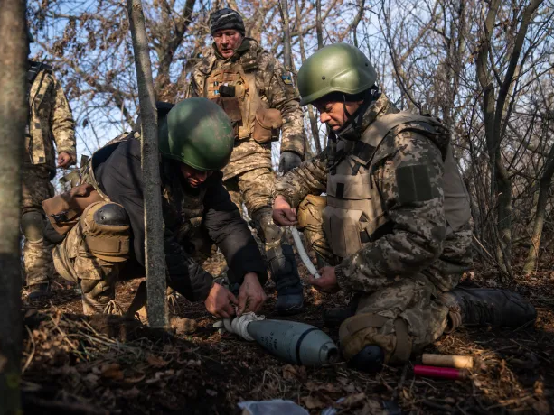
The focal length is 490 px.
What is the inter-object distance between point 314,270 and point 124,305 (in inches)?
95.5

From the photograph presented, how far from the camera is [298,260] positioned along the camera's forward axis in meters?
7.55

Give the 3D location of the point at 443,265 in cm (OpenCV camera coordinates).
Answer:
(101, 35, 302)

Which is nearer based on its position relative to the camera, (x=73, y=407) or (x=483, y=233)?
(x=73, y=407)

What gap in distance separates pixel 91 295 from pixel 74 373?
182 cm

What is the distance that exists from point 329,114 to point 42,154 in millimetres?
3451

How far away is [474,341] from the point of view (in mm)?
2865

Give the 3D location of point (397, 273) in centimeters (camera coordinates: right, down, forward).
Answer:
(66, 37, 275)

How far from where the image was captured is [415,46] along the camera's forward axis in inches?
241

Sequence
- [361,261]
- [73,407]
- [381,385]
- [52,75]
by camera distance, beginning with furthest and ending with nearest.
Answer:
[52,75] → [361,261] → [381,385] → [73,407]

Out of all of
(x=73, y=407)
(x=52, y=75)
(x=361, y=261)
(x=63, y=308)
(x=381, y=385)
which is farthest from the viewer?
(x=52, y=75)

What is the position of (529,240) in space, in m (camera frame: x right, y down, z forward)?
(2.67, 0.35, 5.31)

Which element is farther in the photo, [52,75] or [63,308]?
[52,75]

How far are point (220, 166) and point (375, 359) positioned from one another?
5.02 ft

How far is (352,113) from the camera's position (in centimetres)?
319

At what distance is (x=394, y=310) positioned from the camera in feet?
8.77

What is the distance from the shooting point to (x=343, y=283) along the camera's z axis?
2819 millimetres

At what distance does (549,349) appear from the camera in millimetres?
2590

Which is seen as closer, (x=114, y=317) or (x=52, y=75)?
(x=114, y=317)

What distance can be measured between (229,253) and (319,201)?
0.78m

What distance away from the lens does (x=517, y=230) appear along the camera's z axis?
218 inches

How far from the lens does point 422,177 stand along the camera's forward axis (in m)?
2.67

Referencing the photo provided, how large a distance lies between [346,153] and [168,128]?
1165 millimetres
